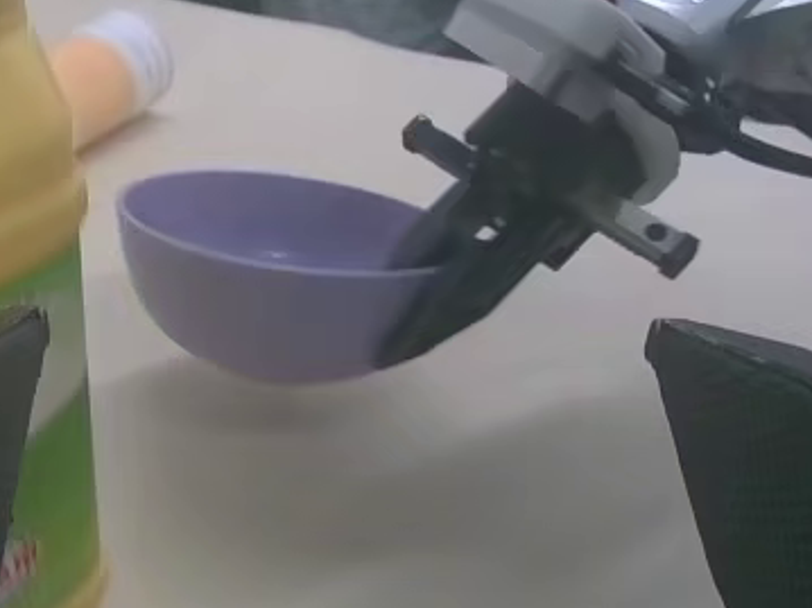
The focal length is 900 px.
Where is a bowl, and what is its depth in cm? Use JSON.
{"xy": [256, 270], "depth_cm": 27.6}
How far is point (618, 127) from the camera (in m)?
0.28
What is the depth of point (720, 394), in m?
0.09
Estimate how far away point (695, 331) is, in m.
0.09
